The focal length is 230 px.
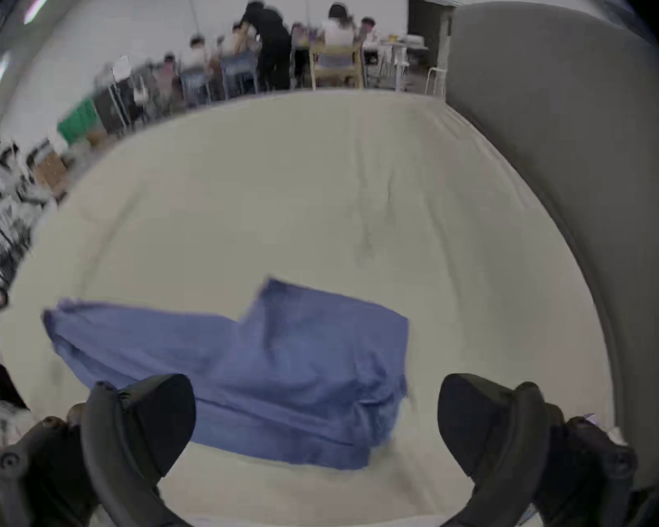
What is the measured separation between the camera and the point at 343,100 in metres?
0.79

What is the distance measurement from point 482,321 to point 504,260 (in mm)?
126

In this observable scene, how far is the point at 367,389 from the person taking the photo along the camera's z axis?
0.685 ft

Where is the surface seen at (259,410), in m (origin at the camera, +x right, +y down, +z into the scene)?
(-0.070, 0.151, 0.200)

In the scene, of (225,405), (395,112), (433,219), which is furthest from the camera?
(395,112)

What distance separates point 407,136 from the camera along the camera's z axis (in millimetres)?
547

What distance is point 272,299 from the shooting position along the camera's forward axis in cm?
27.0

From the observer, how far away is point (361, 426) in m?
0.19

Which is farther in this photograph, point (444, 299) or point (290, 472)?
point (444, 299)

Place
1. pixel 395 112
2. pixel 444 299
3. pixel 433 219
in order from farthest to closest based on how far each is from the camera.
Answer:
pixel 395 112
pixel 433 219
pixel 444 299

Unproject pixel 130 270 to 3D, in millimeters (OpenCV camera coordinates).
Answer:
(-361, 10, 317)

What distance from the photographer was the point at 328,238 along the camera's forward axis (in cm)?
33.6

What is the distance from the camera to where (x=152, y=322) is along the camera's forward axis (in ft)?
0.84

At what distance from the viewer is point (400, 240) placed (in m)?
0.33

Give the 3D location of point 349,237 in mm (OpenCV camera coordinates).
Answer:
(29, -37, 334)

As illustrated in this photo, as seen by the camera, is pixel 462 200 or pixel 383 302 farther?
pixel 462 200

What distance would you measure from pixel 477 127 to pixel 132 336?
1.05 m

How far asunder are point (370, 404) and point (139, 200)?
65.5 cm

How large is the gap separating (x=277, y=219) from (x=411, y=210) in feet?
0.73

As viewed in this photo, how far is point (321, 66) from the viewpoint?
1928mm

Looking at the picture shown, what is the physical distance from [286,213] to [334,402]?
287 millimetres

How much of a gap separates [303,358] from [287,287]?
0.09 metres
